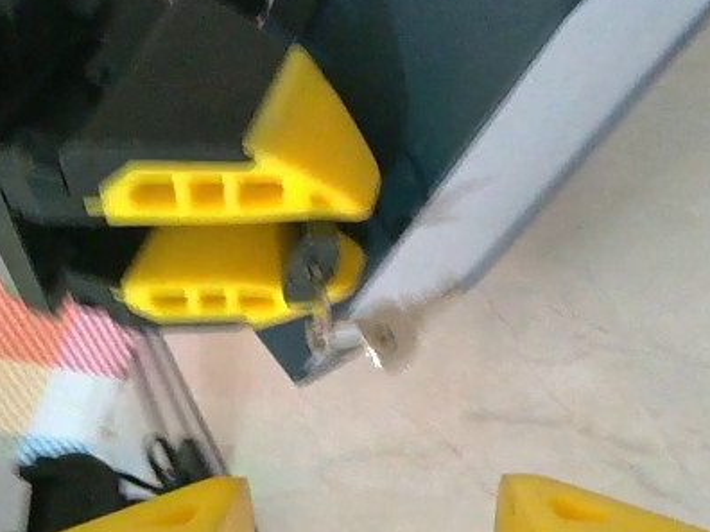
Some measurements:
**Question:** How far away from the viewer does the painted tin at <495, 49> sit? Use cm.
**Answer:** Looks like 15.6 centimetres.

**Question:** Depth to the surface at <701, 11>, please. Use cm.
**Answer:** I'd estimate 17.6 centimetres.

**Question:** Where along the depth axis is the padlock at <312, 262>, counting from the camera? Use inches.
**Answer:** It's about 6.7 inches away.

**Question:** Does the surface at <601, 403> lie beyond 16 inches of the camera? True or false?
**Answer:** False

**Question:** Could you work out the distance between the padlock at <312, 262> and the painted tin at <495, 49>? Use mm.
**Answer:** I'd say 65 millimetres.

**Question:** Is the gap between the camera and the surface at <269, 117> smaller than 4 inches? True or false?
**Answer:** False

